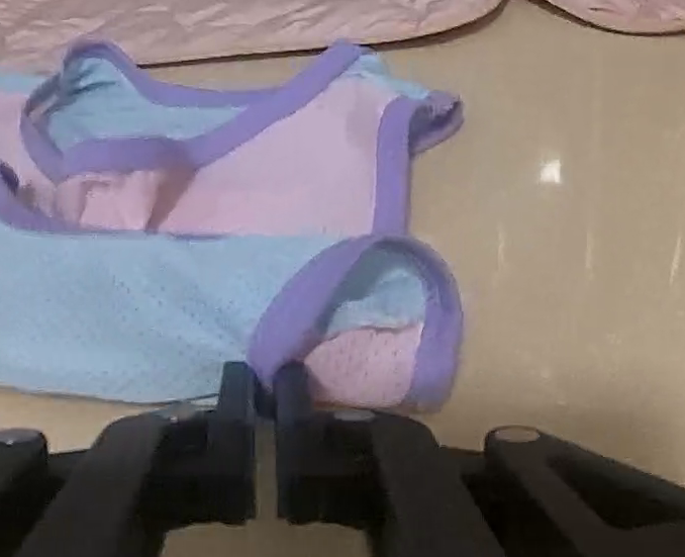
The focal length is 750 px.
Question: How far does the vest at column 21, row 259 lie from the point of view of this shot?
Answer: around 20.4 cm

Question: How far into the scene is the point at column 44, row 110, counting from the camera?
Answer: around 31.6 cm

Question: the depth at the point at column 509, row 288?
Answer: around 21.4 cm

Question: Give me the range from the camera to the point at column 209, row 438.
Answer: around 10.3 cm

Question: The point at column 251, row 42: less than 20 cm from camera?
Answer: nope

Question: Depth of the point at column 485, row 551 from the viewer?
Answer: around 6.7 cm

